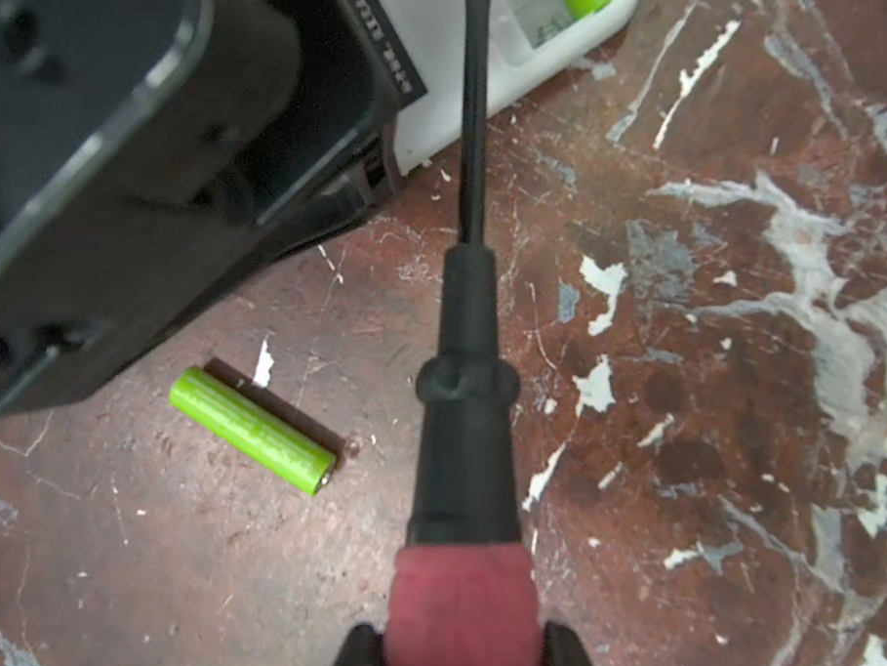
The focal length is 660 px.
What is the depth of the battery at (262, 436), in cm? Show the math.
Physical span ≈ 4.3 cm
Edge pixels: (176, 380), (324, 477)
Span in pixels = √((324 − 176)² + (477 − 380)²) = 177 px
Distance from the camera = focal length × physical span / span in pixels = 660 × 4.3 / 177 = 16.0 cm
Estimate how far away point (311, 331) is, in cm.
16.7
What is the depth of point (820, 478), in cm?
14.9
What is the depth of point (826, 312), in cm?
14.9
